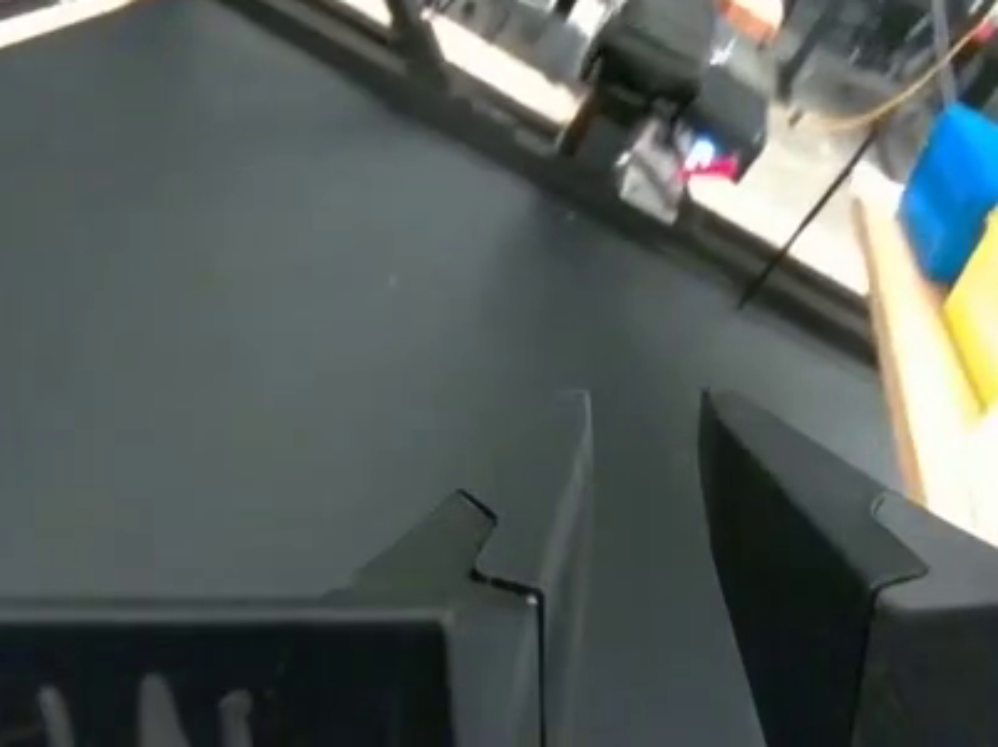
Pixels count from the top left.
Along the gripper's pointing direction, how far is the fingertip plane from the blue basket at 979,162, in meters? ~0.352 m
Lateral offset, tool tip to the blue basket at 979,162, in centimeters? Right by 20.8 cm
